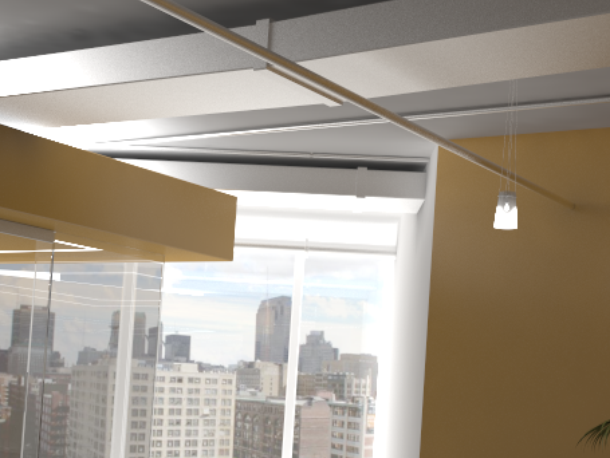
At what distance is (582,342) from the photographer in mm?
11083

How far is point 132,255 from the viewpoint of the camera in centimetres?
1212

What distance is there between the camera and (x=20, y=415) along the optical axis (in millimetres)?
10647

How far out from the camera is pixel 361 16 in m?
7.63

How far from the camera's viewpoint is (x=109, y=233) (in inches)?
437

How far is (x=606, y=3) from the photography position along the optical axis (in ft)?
22.5

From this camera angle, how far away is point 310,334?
19.9m

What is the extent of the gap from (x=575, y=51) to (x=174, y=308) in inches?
521

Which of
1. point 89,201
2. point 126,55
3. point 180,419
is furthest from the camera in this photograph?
point 180,419

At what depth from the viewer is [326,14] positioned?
7.76 meters

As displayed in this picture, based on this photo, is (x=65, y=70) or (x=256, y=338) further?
(x=256, y=338)

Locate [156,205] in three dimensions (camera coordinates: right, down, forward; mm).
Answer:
(-1460, -234, 11680)

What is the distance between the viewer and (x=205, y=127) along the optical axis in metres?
12.0

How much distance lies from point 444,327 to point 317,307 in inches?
327

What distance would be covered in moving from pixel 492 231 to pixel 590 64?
403 centimetres

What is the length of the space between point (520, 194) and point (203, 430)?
9620 millimetres

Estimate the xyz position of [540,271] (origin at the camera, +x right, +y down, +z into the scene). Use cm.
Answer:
(217, 41, 1139)

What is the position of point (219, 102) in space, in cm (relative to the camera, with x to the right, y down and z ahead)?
(-64, -94, 897)

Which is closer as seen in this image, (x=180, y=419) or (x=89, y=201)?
(x=89, y=201)

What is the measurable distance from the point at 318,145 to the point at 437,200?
1.42 meters

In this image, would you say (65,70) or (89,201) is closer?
(65,70)

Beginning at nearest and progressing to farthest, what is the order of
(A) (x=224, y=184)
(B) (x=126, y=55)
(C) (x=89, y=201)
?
(B) (x=126, y=55) < (C) (x=89, y=201) < (A) (x=224, y=184)

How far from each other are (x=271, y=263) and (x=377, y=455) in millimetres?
3742
